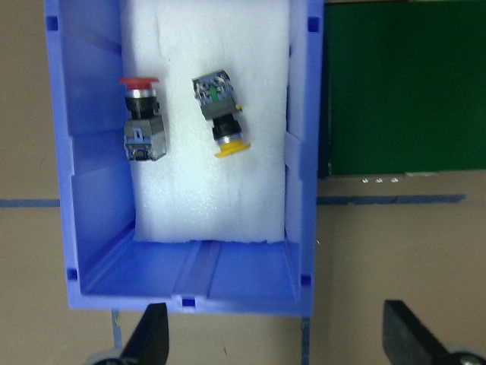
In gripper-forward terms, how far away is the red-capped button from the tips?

About 15.4 centimetres along the axis.

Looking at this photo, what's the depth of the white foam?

34.5 centimetres or so.

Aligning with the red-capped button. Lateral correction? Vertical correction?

10.8 centimetres left and 12.6 centimetres up should do it.

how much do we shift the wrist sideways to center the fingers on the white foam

6.3 centimetres left to line up with the white foam.

